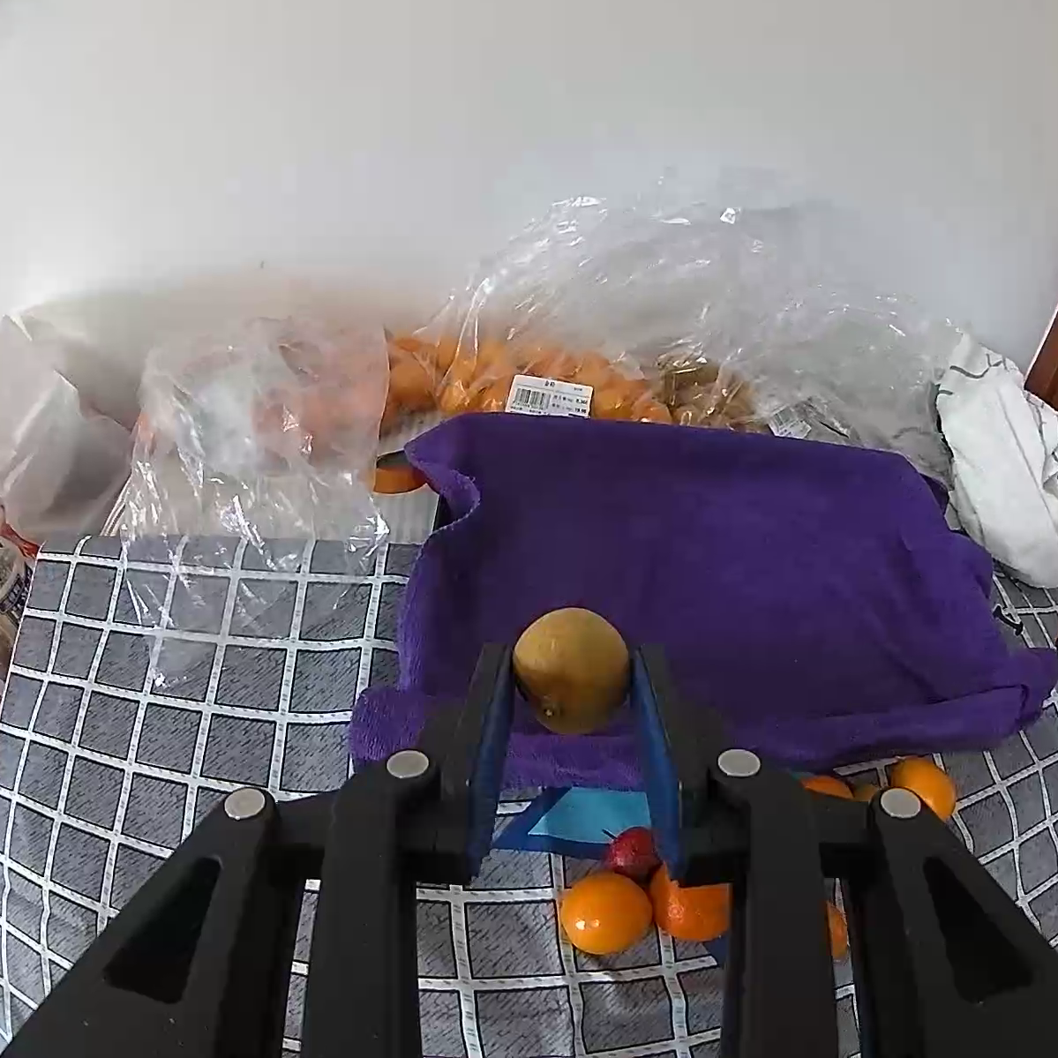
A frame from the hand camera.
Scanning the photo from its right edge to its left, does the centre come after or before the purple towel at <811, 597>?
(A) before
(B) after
(B) after
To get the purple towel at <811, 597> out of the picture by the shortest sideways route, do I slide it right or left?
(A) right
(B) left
(A) right
